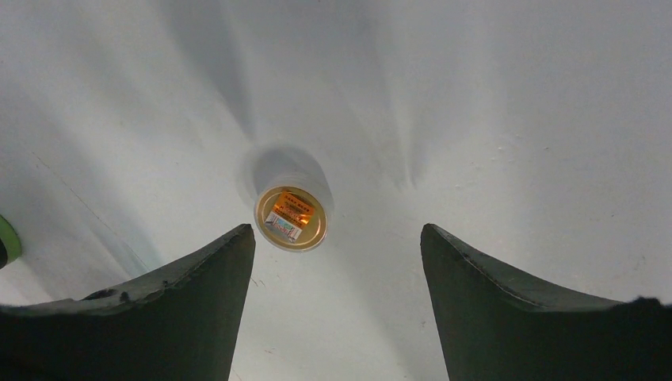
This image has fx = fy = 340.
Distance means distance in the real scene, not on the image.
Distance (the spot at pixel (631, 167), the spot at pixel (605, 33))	2.2 inches
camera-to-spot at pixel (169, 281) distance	3.3 inches
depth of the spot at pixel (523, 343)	2.7 inches
